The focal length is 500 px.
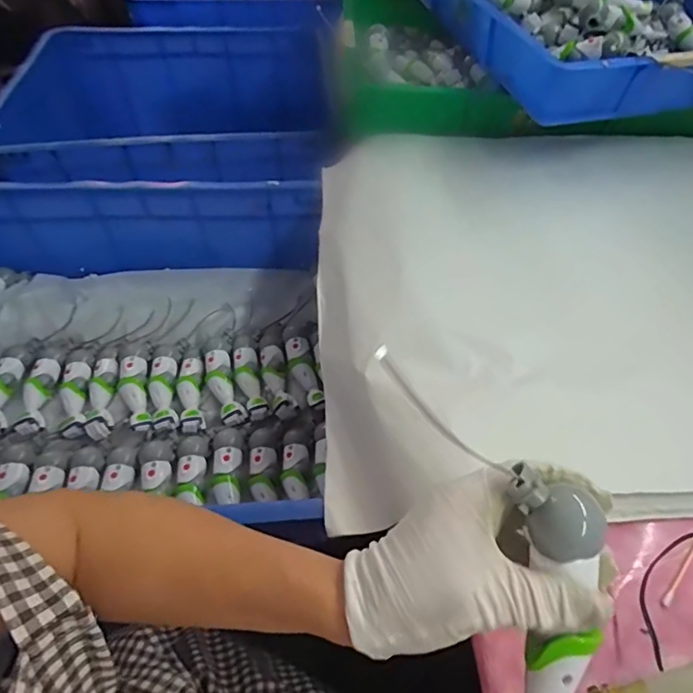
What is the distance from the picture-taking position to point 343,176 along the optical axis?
26.43 inches

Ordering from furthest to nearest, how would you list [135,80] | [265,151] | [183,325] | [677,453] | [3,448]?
[135,80] > [265,151] > [183,325] > [3,448] > [677,453]

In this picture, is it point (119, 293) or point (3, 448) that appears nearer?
point (3, 448)

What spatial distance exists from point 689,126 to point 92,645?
0.88 metres

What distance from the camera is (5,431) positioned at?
2.121ft

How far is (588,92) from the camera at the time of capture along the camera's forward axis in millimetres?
568

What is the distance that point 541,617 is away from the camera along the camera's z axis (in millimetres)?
219

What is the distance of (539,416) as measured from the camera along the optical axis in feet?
1.35

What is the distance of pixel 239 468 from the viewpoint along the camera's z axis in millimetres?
616

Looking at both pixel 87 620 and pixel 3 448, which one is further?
pixel 3 448

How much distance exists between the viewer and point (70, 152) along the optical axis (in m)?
0.81

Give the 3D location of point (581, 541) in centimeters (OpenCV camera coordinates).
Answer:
(11.1, 9.1, 23.2)

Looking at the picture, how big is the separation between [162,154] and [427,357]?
62.7 cm

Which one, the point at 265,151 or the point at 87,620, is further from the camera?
the point at 265,151

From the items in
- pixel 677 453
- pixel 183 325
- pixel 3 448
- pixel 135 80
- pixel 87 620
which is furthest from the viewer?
pixel 135 80

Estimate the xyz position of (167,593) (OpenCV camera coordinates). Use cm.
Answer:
(-10.3, 14.3, 30.9)

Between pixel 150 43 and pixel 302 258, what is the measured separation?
0.73 metres

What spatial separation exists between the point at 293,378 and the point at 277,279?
19.4 centimetres

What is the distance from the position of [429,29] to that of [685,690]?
0.94 metres

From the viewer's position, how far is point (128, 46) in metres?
1.11

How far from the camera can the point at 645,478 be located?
36.9cm

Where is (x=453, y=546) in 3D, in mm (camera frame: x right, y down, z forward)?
(53, 97, 244)

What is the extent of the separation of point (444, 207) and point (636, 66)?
0.28 metres
